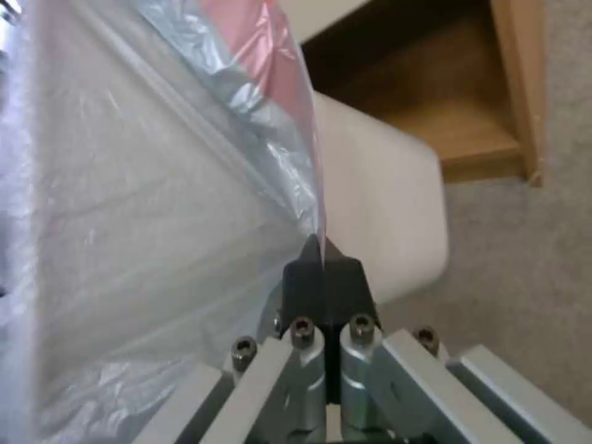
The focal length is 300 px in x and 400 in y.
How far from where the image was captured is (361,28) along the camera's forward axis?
0.631m

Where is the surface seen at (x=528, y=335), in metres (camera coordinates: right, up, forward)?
(0.266, -0.098, 0.338)

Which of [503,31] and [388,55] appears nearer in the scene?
[503,31]

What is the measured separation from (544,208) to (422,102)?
0.196 metres

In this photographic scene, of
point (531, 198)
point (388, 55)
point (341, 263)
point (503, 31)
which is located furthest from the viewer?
point (388, 55)

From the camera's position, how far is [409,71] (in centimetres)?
50.6

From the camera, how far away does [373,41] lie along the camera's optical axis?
0.591 metres

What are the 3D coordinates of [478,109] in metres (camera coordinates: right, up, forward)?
(0.249, 0.115, 0.405)

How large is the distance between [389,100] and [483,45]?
0.144 m

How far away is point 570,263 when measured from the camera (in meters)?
0.337

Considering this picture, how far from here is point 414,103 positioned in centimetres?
47.8

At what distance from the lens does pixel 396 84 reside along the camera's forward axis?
20.35 inches

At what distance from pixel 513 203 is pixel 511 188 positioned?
0.057ft

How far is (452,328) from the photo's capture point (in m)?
0.391

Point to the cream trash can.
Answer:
(389, 210)

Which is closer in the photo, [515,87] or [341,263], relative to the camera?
[341,263]

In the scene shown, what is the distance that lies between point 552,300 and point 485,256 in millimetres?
79

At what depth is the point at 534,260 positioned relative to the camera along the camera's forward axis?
0.359m
